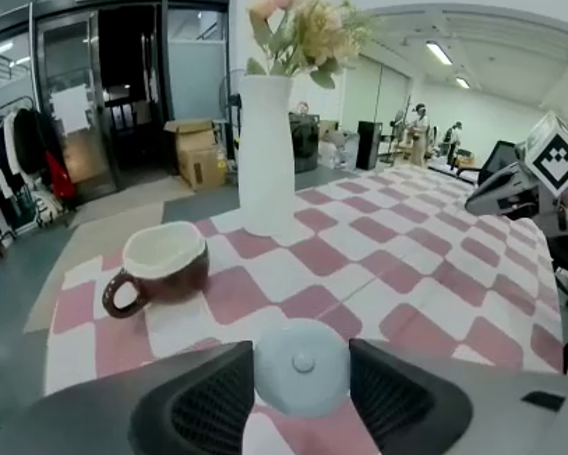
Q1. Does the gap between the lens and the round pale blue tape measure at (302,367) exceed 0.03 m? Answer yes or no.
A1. yes

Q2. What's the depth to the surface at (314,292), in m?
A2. around 0.24 m

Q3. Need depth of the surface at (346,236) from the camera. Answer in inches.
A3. around 14 in

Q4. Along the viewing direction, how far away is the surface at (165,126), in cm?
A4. around 232 cm

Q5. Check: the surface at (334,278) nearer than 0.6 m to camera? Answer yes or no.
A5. yes

